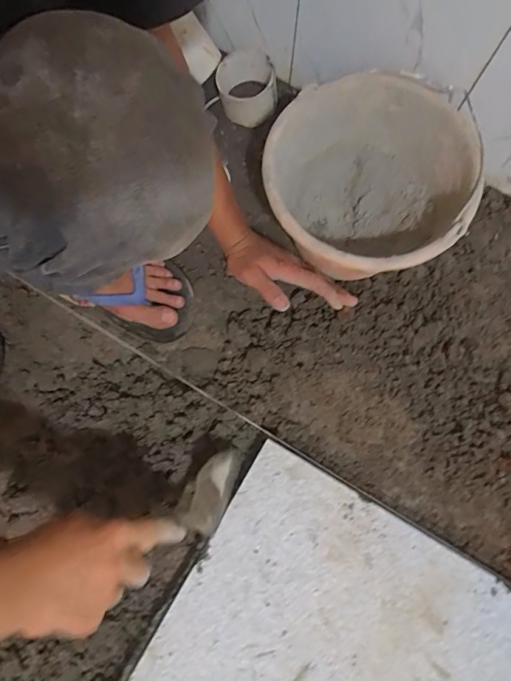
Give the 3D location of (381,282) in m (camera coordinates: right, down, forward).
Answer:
(0.181, -0.083, 0.599)

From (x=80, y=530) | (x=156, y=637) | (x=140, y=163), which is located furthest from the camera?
(x=156, y=637)

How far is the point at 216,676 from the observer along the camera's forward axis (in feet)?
1.528

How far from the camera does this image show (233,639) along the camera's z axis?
0.473m

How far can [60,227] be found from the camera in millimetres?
207

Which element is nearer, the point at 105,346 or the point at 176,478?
the point at 176,478

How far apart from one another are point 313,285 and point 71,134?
39.1 centimetres

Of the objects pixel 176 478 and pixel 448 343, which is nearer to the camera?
pixel 176 478

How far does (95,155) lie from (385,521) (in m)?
0.494

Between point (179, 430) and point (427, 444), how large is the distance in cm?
32.7

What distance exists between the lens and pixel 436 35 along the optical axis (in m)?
0.492

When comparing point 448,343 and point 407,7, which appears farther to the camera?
point 448,343

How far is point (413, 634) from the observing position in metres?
0.478

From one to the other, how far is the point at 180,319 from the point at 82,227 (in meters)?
0.353

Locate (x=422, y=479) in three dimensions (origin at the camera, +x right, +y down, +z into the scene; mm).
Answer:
(218, 181, 544)

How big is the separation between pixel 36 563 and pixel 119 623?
236 millimetres

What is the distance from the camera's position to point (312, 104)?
51.4 centimetres

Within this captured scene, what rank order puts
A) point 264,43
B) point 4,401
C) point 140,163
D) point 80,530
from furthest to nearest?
point 264,43
point 4,401
point 80,530
point 140,163

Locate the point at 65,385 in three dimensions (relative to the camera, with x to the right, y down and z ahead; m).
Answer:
(-0.256, 0.060, 0.562)

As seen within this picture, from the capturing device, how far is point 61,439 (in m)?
0.538

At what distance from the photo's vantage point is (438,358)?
1.877 feet

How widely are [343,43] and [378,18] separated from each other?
59 millimetres

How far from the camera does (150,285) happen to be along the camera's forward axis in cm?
57.6
